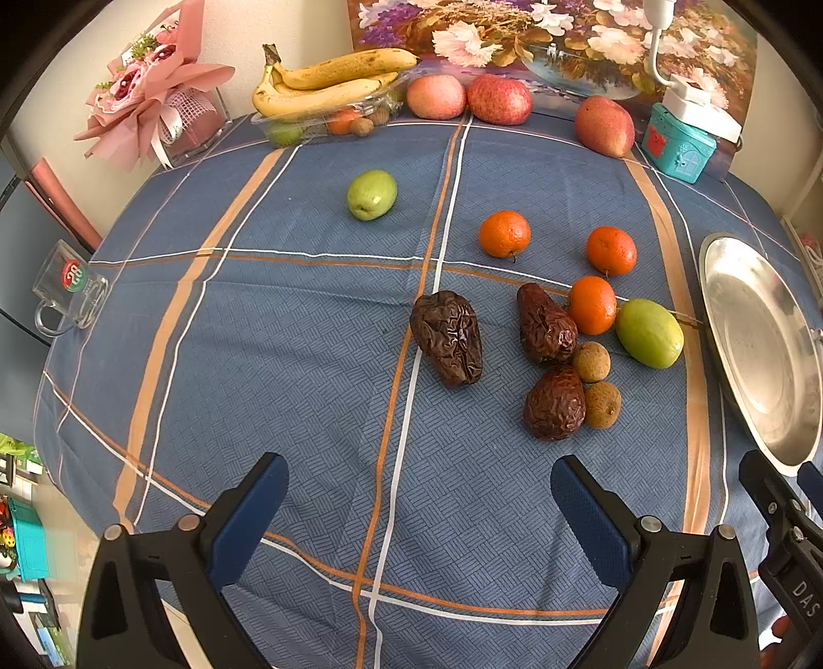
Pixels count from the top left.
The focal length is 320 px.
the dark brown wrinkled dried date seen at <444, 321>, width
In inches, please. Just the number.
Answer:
1.4
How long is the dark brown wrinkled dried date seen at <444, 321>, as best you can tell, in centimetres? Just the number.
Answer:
5.3
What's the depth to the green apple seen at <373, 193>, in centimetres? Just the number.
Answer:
21.8
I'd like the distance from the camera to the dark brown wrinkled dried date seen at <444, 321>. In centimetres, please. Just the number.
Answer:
16.7
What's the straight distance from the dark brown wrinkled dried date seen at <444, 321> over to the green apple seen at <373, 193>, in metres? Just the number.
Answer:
0.129
